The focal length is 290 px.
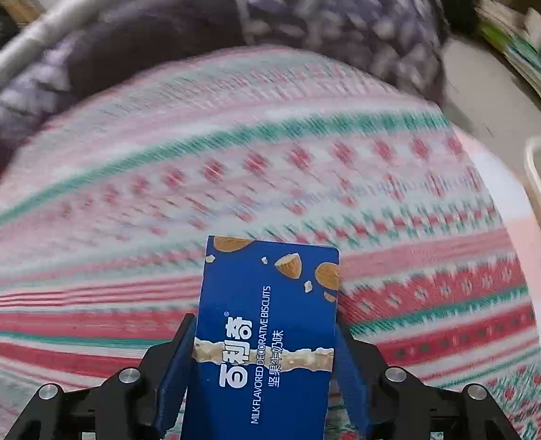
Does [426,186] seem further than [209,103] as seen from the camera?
No

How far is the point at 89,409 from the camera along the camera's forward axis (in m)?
0.056

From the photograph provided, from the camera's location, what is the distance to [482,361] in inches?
4.12

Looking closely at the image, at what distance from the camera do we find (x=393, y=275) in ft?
0.460

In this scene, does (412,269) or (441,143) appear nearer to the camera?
(412,269)

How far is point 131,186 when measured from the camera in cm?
20.5

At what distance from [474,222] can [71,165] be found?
0.347 meters

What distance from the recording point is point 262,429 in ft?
0.276

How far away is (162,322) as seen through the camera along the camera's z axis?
0.150 metres

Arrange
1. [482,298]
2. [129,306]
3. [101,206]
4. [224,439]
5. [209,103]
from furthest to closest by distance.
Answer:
[209,103] → [101,206] → [129,306] → [482,298] → [224,439]

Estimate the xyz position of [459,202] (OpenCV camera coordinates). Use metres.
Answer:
(0.119, -0.014, 0.154)

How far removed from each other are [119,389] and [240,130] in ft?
0.623

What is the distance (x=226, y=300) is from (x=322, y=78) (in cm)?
22.5

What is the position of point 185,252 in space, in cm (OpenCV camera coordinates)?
(-5.2, 1.9, 17.1)

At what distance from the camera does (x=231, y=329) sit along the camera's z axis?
10.2 cm

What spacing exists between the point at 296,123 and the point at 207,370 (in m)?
0.176

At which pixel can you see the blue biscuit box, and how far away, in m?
(265,351), 0.098 m

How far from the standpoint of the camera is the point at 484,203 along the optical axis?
5.92 inches
